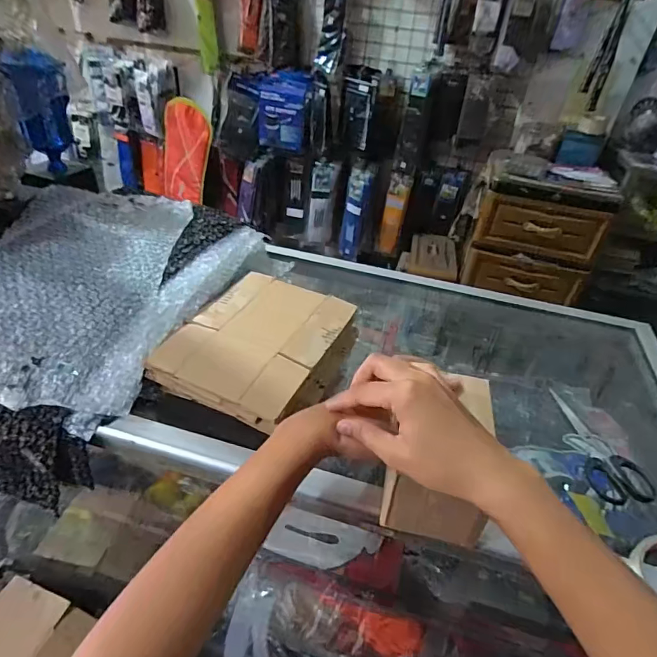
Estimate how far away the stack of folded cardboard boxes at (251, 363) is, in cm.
51.5
